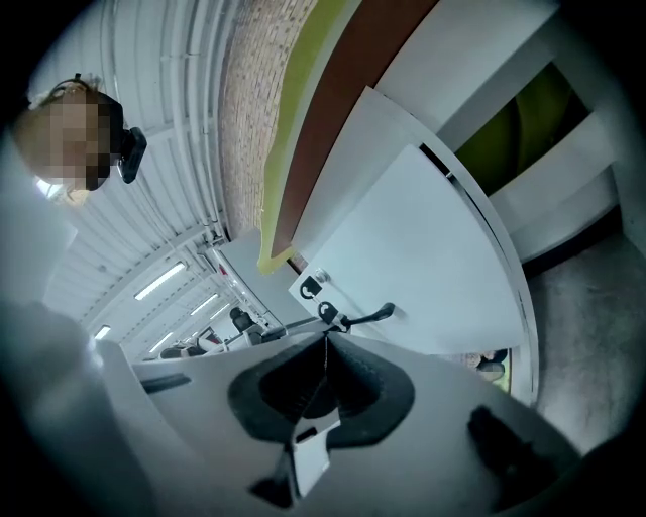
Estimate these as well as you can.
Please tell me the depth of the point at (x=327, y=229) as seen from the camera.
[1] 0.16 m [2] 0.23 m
[2]

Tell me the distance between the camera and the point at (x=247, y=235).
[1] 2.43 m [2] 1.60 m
[2]

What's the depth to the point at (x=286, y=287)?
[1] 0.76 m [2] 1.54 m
[2]

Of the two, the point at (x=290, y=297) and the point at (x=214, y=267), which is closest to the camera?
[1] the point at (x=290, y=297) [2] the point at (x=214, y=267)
[1]

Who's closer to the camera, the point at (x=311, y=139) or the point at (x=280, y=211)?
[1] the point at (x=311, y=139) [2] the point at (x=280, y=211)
[1]

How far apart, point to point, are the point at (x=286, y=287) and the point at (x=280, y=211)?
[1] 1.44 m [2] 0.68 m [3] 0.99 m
[1]

